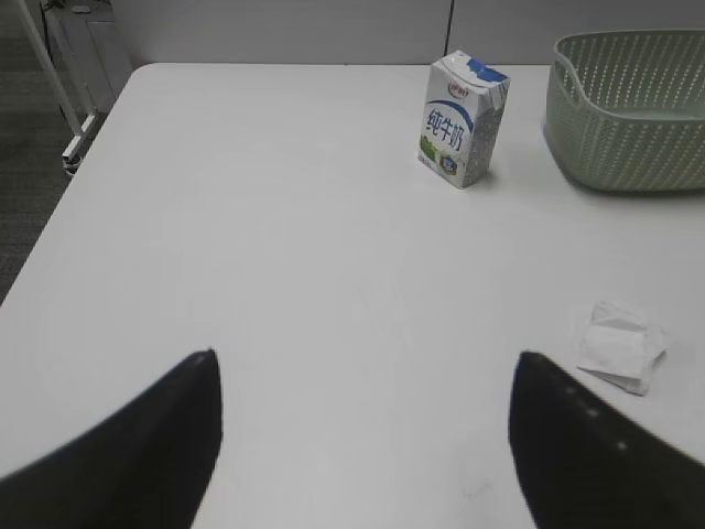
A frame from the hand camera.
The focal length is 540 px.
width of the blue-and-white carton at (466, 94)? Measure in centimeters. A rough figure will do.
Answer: 7
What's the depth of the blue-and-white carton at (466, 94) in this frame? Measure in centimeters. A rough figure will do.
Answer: 46
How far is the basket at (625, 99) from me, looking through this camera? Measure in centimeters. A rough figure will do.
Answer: 59
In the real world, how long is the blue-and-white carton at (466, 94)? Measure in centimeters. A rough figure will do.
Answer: 11
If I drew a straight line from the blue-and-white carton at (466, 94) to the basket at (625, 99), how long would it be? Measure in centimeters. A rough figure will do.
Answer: 24
